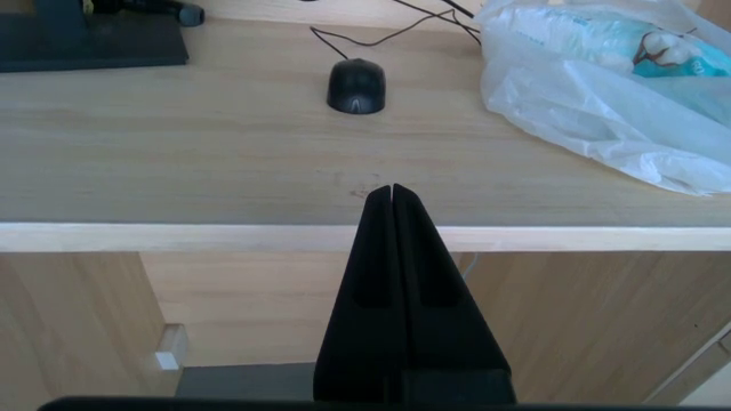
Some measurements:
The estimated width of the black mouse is 51 mm.
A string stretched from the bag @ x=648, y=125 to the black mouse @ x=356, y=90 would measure 228 mm.
